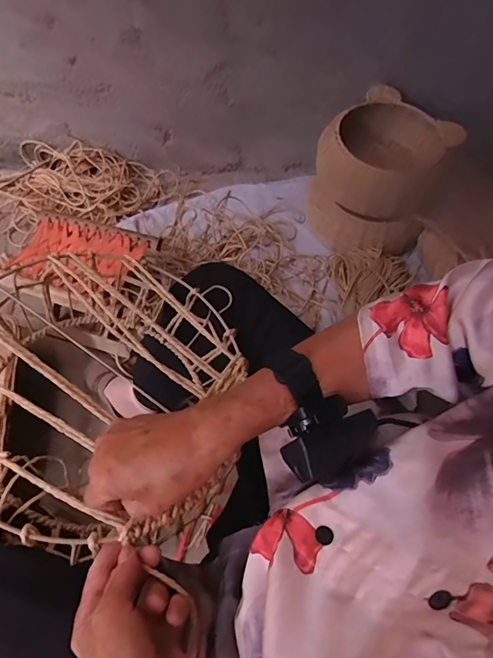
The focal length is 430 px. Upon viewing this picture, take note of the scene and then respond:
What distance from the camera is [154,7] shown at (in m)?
1.034

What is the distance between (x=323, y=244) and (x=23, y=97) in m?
0.893

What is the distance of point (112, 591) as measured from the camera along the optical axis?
28.5 centimetres

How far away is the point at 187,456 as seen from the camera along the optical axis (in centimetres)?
29.6

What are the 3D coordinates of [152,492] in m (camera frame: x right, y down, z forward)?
(-0.066, 0.115, 0.300)

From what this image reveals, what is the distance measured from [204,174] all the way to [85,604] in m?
1.271

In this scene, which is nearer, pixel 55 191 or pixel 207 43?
pixel 207 43

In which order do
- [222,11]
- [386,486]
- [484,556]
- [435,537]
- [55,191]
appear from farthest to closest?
[55,191]
[222,11]
[386,486]
[435,537]
[484,556]

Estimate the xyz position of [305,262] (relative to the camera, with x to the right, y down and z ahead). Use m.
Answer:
(0.164, -0.184, 1.201)

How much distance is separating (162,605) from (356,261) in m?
0.967

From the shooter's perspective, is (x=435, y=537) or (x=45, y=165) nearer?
(x=435, y=537)

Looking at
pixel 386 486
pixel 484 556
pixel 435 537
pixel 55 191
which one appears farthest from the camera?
pixel 55 191

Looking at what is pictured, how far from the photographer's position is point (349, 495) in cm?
30.2

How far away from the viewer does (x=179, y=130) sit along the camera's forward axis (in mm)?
1225

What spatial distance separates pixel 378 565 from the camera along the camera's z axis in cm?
26.2

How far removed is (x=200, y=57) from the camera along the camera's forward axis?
3.794 ft

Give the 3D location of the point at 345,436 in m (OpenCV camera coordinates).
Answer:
(0.070, 0.077, 0.308)

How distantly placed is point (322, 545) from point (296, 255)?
984 mm

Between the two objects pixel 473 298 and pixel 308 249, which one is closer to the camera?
pixel 473 298

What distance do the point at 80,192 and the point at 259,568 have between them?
118.9 centimetres

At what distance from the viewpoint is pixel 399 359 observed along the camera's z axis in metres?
0.326

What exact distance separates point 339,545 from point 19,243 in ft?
3.821

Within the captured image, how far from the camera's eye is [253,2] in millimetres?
1104
